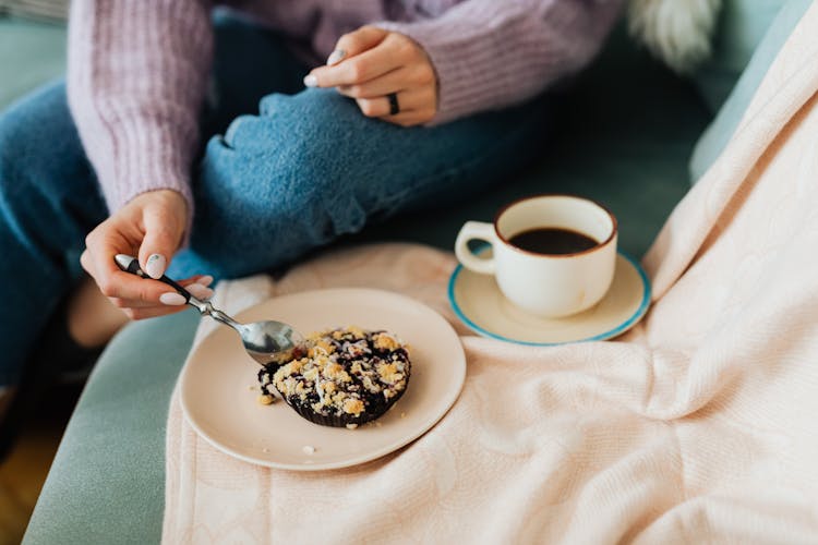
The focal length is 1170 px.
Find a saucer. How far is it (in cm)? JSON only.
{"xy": [549, 331], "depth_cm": 86.0}
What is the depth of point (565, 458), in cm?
72.7
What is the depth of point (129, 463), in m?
0.78
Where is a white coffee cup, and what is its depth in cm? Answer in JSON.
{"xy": [546, 268], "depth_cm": 82.7}
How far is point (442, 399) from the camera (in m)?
0.78
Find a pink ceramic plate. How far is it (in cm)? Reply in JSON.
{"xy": [301, 437], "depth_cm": 76.8}
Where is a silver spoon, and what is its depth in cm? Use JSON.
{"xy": [252, 335], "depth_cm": 80.6}
